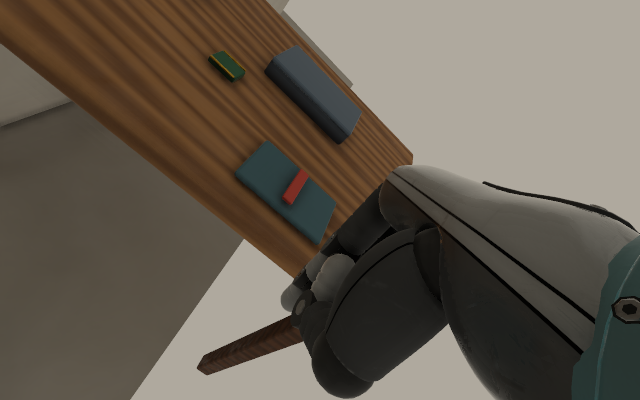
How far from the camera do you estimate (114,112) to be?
39.8 cm

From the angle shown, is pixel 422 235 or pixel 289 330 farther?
pixel 289 330

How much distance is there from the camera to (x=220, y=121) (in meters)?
0.512

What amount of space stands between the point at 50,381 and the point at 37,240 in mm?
396

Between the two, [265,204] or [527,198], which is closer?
[527,198]

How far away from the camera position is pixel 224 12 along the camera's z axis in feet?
2.308

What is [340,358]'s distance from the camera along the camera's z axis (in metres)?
0.091

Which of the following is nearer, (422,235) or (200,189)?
(422,235)

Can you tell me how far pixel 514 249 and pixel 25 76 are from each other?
1328mm

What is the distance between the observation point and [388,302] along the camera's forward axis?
81 mm

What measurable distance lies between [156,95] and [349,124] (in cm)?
41.5

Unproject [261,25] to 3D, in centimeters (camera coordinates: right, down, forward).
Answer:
(-15.3, -45.7, 79.2)

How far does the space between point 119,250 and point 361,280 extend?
1174 millimetres

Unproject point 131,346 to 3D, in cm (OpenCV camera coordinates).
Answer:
(-57.0, 44.3, 91.6)

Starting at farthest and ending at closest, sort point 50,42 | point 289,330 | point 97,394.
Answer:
point 97,394
point 289,330
point 50,42

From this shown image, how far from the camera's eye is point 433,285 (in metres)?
0.079

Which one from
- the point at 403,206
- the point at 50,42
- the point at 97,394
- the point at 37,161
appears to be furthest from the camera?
the point at 37,161

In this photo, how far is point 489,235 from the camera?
0.066 m

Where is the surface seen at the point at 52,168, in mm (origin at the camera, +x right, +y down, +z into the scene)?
(-901, -106, 1020)

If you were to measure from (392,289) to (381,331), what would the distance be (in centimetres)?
1.2

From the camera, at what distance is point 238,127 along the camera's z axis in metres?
0.533

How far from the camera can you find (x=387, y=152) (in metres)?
0.906

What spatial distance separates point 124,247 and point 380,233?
45.19 inches
